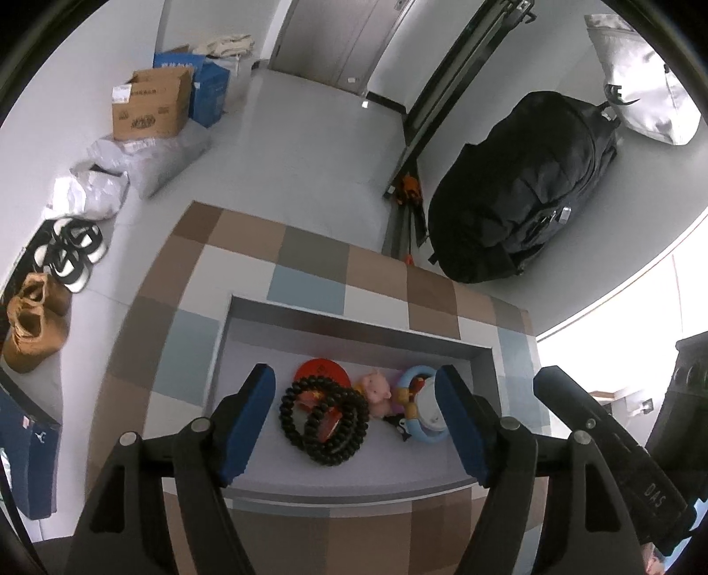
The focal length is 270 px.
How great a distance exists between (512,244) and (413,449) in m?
0.393

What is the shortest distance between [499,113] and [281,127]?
99.2 centimetres

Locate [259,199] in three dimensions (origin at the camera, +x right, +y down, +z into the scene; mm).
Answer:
(-314, -342, 827)

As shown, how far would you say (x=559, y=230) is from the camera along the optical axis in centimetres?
39.4

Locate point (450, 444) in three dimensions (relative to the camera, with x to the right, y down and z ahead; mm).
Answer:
(82, 120, 197)

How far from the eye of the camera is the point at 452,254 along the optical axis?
1.697ft

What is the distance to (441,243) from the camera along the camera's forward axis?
539mm

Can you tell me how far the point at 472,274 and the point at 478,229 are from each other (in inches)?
3.62

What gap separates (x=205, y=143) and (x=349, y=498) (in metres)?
1.127

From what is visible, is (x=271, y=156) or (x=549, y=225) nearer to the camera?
(x=549, y=225)

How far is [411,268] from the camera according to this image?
11.21 inches

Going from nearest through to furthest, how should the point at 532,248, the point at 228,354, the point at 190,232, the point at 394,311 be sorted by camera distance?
1. the point at 228,354
2. the point at 190,232
3. the point at 394,311
4. the point at 532,248

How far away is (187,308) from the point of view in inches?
6.73

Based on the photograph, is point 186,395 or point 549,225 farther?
point 549,225

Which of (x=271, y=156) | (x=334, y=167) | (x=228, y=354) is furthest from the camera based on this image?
(x=334, y=167)

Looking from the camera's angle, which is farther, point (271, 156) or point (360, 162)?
point (360, 162)

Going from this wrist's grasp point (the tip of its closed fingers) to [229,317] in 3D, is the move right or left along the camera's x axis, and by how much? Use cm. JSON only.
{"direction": "left", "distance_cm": 6.6}

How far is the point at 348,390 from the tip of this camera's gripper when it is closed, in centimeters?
4.4

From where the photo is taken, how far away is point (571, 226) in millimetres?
366

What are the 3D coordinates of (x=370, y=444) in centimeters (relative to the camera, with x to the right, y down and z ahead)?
(1.2, 10.1, 17.6)

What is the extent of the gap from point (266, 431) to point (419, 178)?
1226 mm

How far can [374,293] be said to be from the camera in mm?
249

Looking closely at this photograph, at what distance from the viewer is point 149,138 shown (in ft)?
1.942

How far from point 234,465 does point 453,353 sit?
0.165 meters

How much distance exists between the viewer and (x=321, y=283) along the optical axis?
23.1 centimetres

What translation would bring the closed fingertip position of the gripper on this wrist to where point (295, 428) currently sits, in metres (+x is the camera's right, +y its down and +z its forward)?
(-0.036, 0.045, 0.025)

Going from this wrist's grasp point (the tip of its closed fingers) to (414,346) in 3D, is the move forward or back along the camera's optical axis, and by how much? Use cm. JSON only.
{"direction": "forward", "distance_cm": 4.6}
